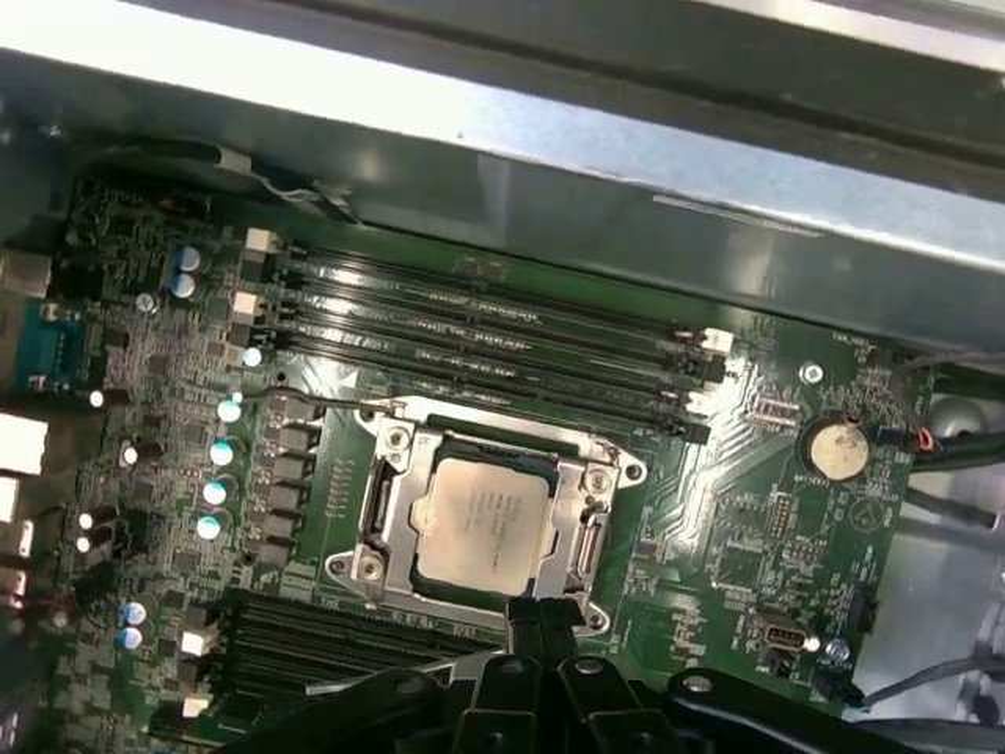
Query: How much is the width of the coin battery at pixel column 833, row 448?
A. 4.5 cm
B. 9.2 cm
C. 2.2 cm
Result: C
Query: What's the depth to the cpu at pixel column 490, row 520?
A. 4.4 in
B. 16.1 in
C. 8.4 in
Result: C
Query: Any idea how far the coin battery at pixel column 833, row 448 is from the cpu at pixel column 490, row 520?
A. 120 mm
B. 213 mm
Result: A
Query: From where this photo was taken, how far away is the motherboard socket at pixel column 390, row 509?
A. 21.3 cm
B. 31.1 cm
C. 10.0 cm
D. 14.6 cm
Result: A
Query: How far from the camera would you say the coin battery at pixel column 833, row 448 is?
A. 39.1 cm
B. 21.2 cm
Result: B
